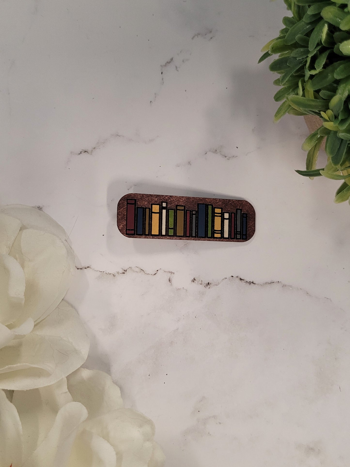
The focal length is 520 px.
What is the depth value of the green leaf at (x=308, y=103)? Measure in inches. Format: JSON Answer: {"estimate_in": 8.6}
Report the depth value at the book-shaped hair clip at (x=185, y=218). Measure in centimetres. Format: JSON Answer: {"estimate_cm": 25.0}
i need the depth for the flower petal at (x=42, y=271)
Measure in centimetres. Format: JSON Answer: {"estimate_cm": 21.6}
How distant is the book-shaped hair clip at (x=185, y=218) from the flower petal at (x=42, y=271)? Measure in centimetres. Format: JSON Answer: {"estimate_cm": 7.2}
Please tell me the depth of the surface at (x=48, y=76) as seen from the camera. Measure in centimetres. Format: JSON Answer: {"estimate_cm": 24.5}
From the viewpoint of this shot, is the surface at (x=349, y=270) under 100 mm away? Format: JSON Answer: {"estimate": false}
